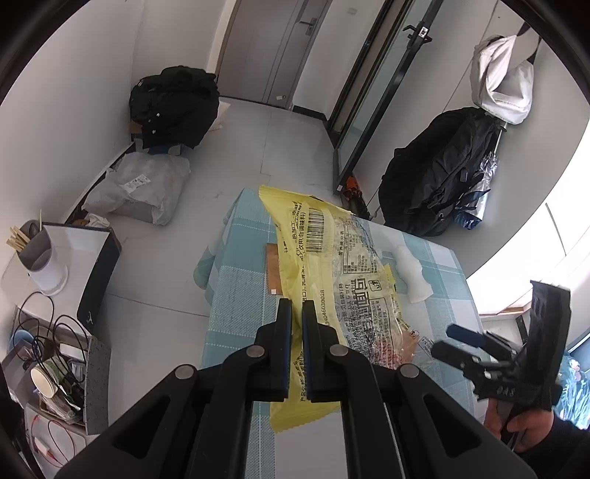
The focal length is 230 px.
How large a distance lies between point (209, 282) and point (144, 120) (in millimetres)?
707

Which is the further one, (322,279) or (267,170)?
(267,170)

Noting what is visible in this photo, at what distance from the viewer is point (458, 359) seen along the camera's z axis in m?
0.14

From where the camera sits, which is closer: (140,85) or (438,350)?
(438,350)

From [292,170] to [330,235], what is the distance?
3.914 feet

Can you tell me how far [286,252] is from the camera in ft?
0.42

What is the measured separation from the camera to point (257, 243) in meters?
0.26

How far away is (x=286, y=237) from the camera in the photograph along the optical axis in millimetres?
132

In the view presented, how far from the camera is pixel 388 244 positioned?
342mm

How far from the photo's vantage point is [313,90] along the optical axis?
1900 millimetres

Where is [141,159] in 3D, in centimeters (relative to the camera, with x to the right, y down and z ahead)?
(-63.0, -37.9, 72.7)

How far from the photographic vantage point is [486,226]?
17.56 inches

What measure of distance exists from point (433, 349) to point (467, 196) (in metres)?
0.48

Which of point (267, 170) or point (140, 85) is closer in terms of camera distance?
point (140, 85)

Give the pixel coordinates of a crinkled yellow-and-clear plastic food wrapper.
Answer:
(332, 258)

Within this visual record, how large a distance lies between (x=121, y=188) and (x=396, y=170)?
94.6 cm

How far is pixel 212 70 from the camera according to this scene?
63.44 inches

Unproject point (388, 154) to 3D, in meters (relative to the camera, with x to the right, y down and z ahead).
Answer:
(0.431, -0.444, 0.914)
